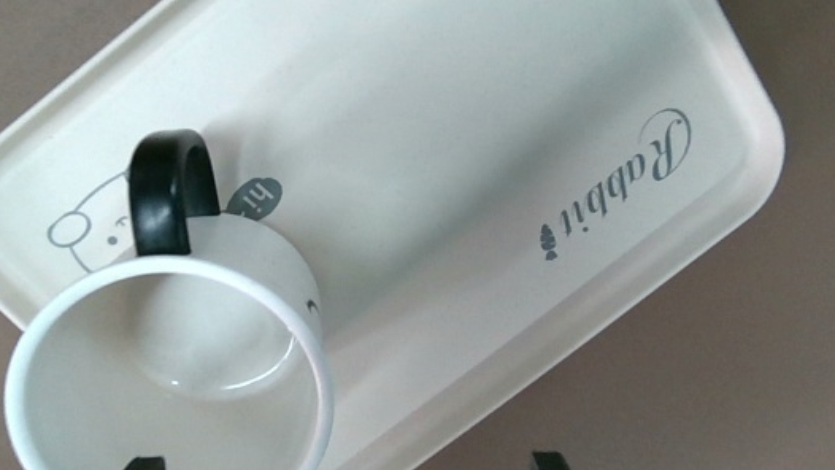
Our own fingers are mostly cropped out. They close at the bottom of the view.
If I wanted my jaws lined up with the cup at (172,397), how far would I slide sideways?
Left by 84 millimetres
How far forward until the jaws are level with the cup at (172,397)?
97 millimetres
